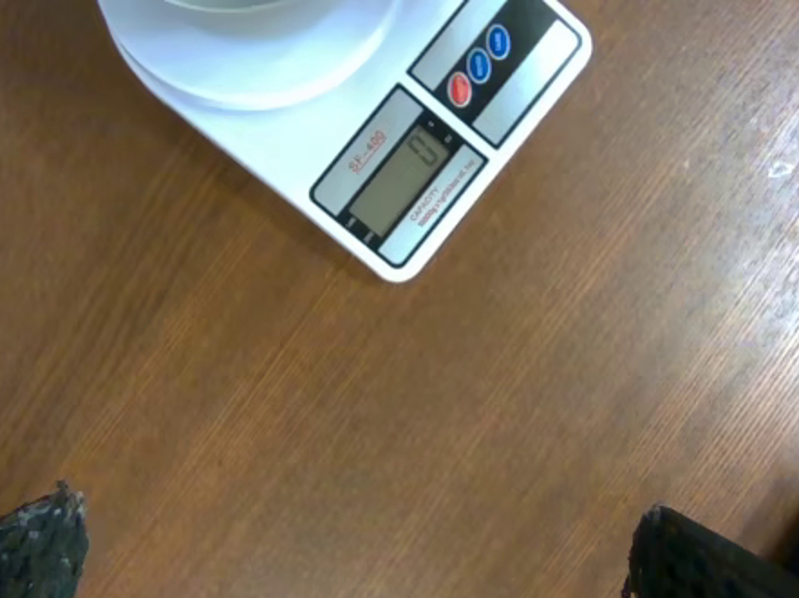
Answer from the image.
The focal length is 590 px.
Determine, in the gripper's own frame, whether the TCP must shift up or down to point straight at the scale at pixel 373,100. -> up
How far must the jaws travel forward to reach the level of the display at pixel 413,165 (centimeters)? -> roughly 21 cm
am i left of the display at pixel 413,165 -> yep
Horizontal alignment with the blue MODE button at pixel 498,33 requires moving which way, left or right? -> right
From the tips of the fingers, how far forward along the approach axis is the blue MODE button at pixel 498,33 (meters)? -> roughly 0.24 m
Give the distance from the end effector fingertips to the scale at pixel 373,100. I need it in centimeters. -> roughly 22 cm
